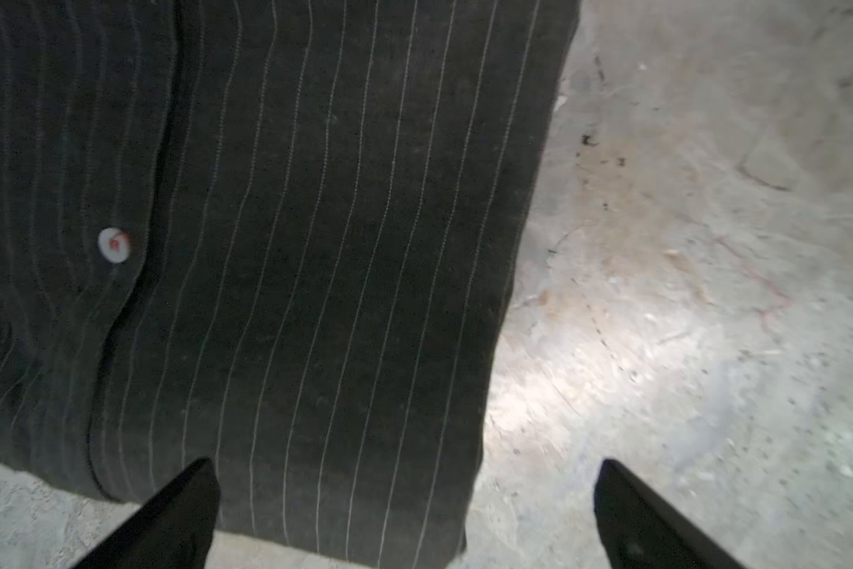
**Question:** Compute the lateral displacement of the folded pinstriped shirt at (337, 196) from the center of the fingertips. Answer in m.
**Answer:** 0.023 meters left.

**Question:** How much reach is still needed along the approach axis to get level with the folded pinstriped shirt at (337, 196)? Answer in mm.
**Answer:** About 76 millimeters.

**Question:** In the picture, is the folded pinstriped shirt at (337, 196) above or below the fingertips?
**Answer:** Above.

